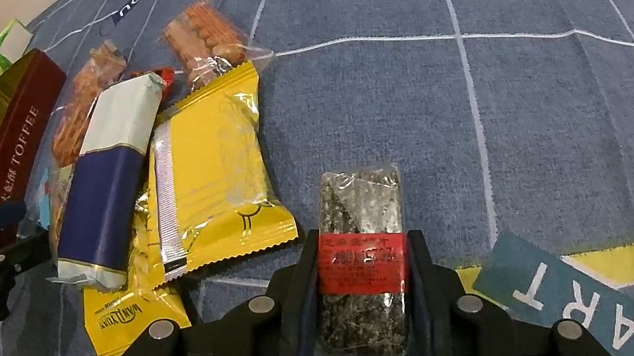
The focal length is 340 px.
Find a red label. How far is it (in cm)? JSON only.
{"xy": [352, 262], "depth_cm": 9.4}
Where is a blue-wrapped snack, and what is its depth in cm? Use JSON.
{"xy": [97, 221], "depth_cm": 11.4}
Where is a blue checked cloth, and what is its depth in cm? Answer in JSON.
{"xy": [529, 45], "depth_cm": 16.3}
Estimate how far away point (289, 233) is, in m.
0.127
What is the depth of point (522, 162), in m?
0.136
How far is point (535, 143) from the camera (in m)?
0.138
